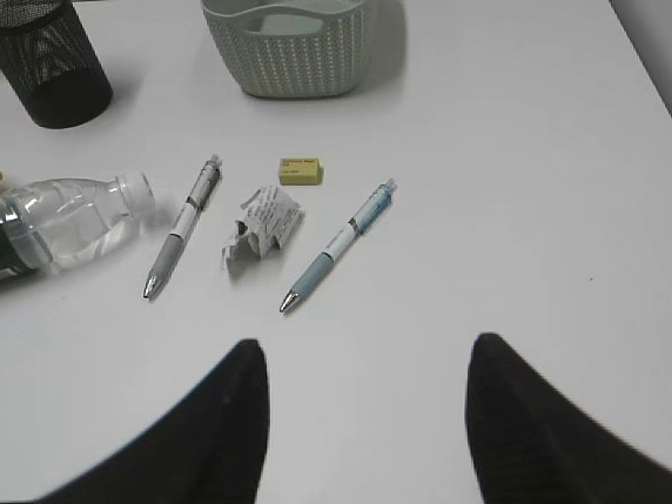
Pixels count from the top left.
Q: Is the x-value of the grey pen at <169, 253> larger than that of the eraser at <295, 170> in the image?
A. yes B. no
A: B. no
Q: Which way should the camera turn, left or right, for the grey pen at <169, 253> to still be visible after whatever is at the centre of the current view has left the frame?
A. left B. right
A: A. left
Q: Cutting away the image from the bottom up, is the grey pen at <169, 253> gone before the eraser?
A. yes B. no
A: A. yes
